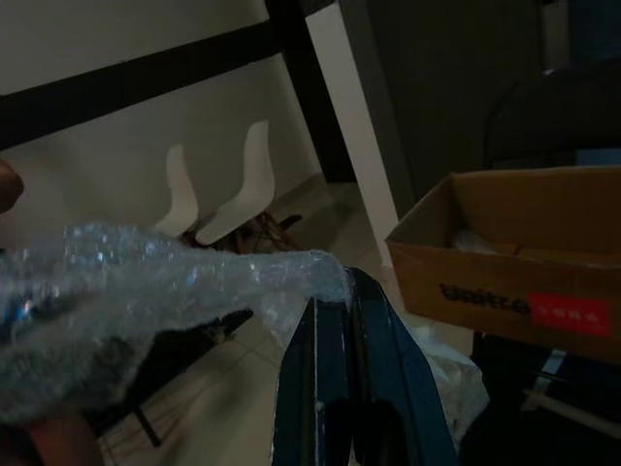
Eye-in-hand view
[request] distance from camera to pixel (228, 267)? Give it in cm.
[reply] 11.5 cm
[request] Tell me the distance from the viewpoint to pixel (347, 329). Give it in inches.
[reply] 3.2 in
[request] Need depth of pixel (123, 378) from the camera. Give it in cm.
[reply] 14.2 cm
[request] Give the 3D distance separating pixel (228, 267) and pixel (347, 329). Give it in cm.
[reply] 4.7 cm
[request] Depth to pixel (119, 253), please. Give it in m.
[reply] 0.141 m
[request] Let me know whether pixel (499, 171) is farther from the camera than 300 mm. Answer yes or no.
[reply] yes
